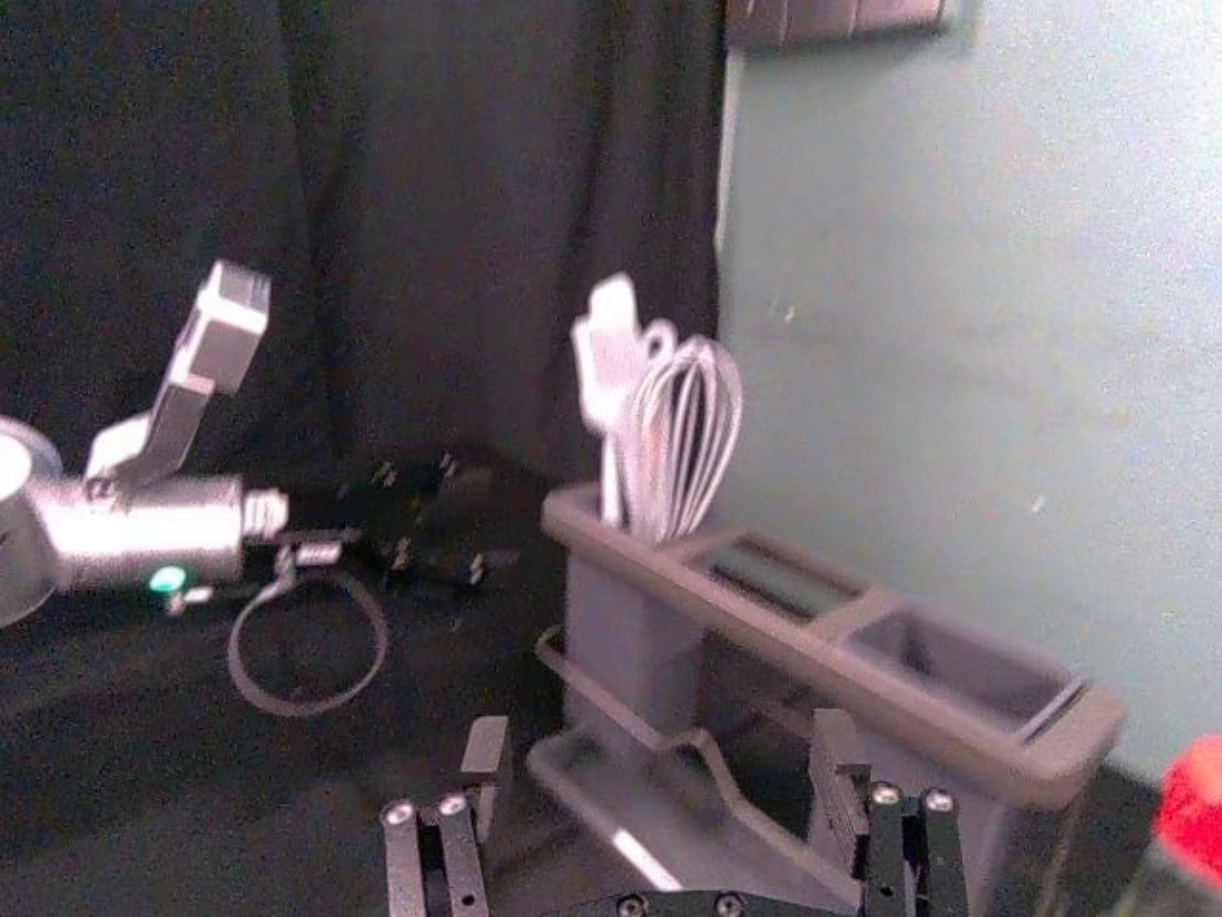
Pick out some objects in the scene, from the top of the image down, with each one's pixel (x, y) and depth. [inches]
1. black curtain: [430, 193]; 31.9 in
2. gray utensil holder: [667, 644]; 13.6 in

